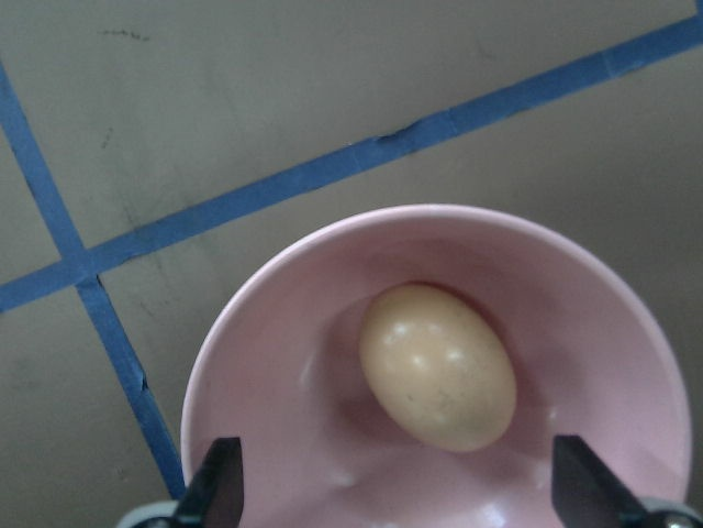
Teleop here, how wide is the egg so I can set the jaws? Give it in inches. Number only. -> 2.2
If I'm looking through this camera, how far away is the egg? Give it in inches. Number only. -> 6.2
